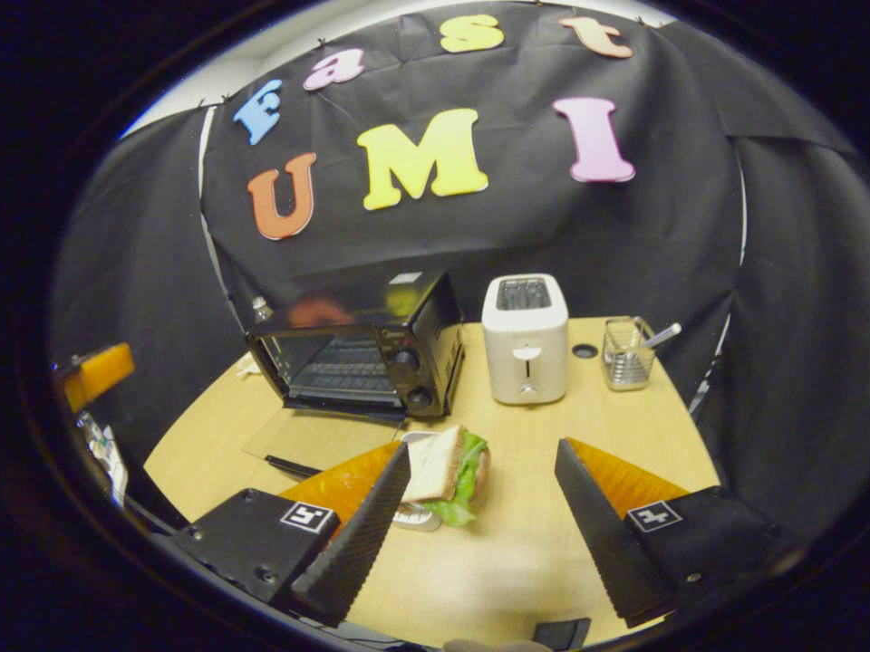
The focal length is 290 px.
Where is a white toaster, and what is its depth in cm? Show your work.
Position in the image: (520, 360)
Opposite edges: (485, 338), (566, 338)
Apparent span = 566 - 485 = 81 px
Physical span ≈ 11.6 cm
Depth = focal length · physical span / apparent span = 290 · 11.6 / 81 = 41.5 cm
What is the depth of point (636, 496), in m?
0.077
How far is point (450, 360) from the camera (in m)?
0.484
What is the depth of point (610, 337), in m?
0.466
